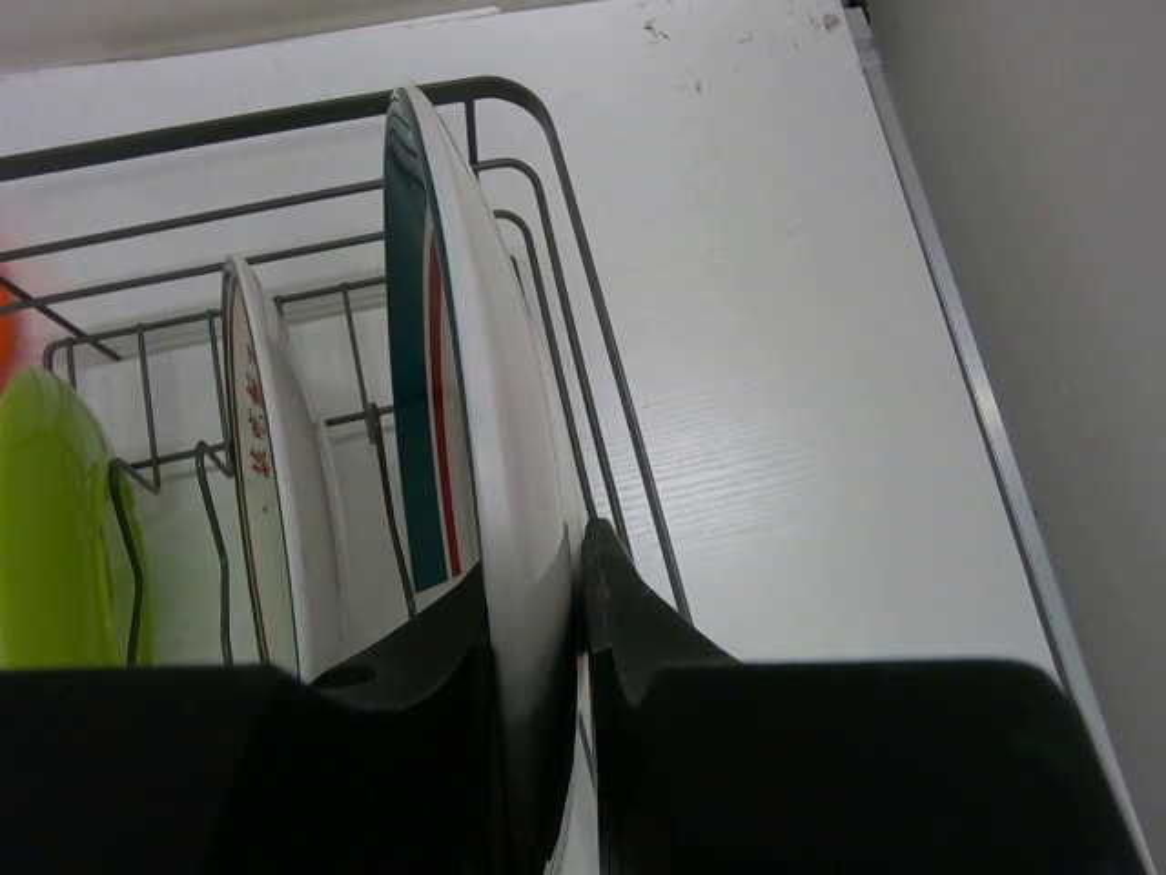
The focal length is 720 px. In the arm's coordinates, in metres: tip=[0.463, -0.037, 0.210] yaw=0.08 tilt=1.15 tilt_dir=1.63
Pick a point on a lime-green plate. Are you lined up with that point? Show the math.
Lime-green plate: at (66, 575)
Spot straight below the gripper: (561, 535)
Gap right in the picture ≈ -0.138 m
Gap up in the picture ≈ -0.002 m
Picture right, in the arm's axes = (cos(yaw), sin(yaw)) = (cos(0.08), sin(0.08)) = (0.997, 0.080)
Picture up, in the arm's axes = (-sin(yaw), cos(yaw)) = (-0.080, 0.997)
Move = gap right · picture right + gap up · picture up = -0.138 · (0.997, 0.080) + (-0.002) · (-0.080, 0.997) = (-0.137, -0.013) m
New position = tip + move = (0.463, -0.037) + (-0.137, -0.013) = (0.326, -0.050) m
Distance to move = √((-0.137)² + (-0.013)²) = 0.138 m
Lined up (within 0.02 m)? 0.138 ≥ 0.02, so no
